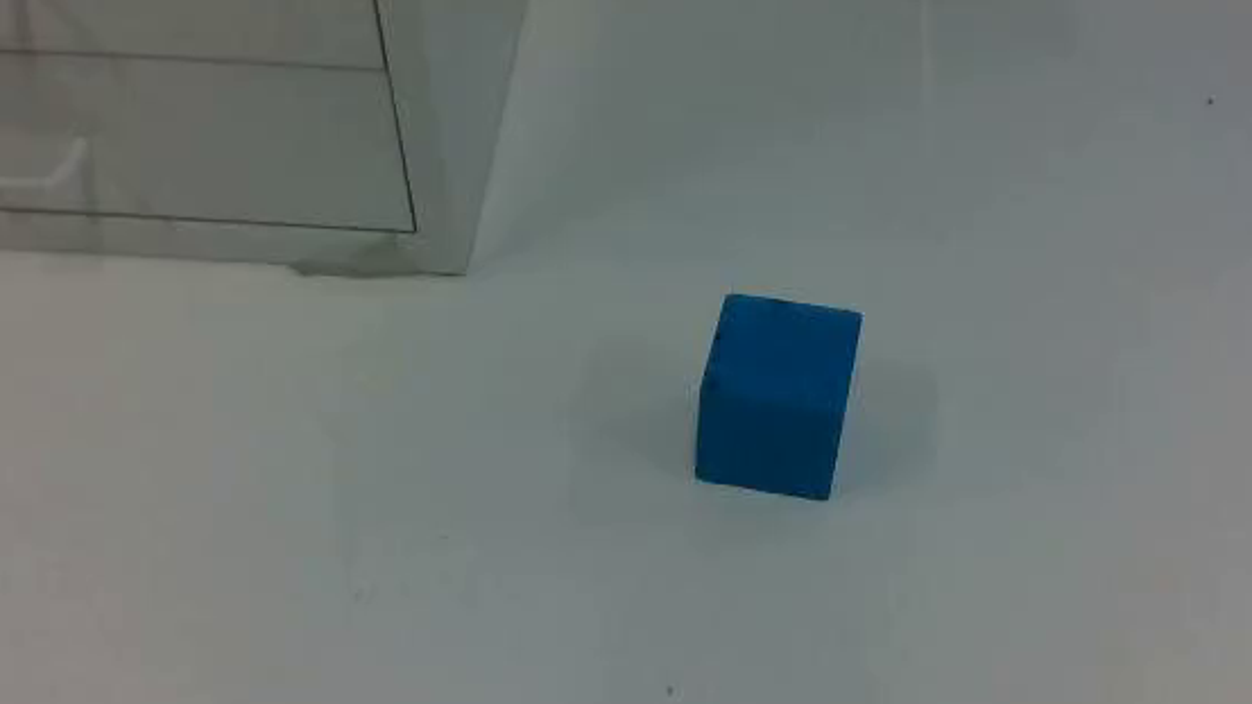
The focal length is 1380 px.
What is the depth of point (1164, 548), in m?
0.48
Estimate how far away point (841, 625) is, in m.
0.46
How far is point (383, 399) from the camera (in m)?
0.53
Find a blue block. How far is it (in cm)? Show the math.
Position in the image: (779, 397)
Edges: (756, 492), (791, 302)
Size in pixels = sqrt((791 - 756)**2 + (492 - 302)**2) = 193 px
True size ~ 6.9 cm
Distance from the camera = focal length * true size / size in pixels = 1380 * 6.9 / 193 = 49.3 cm
